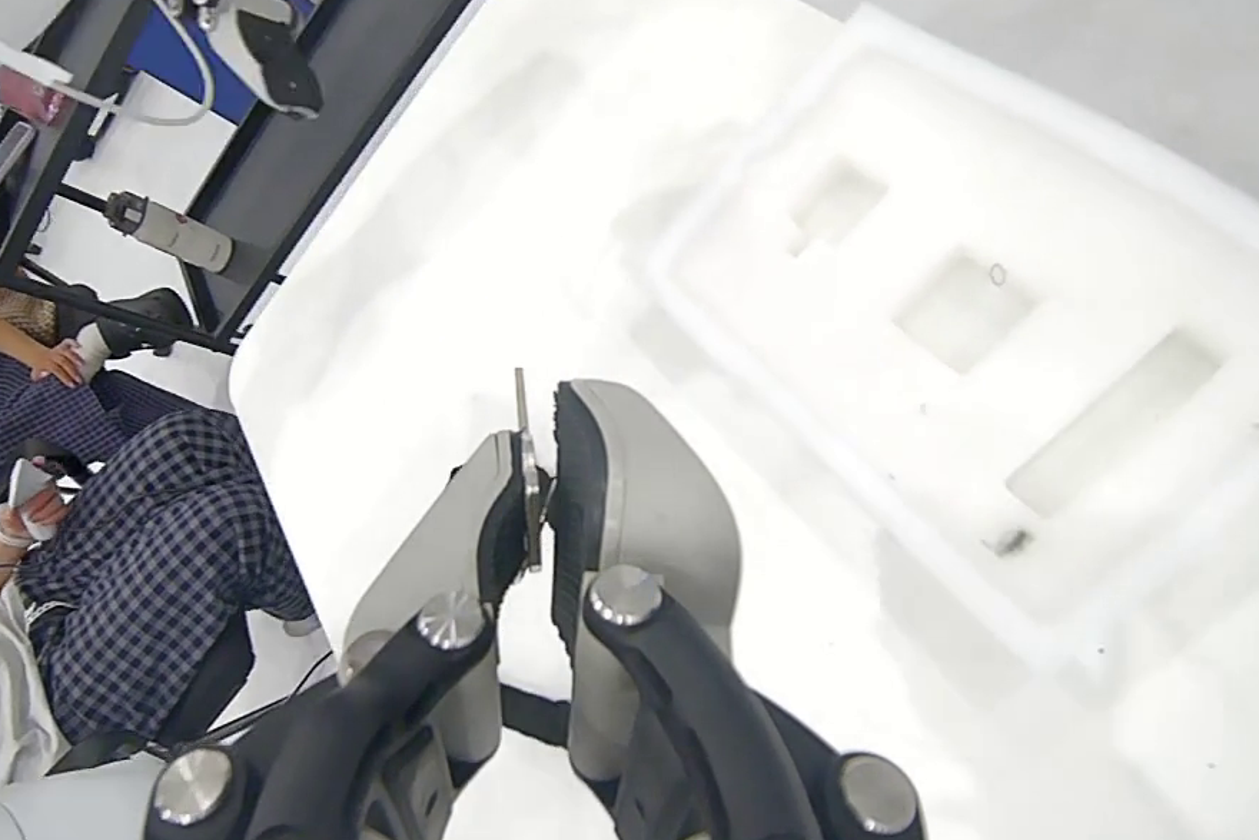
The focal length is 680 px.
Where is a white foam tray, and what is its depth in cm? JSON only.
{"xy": [1043, 341], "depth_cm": 30.7}
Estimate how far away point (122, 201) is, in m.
1.120
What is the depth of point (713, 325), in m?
0.394
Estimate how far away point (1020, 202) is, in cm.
32.1
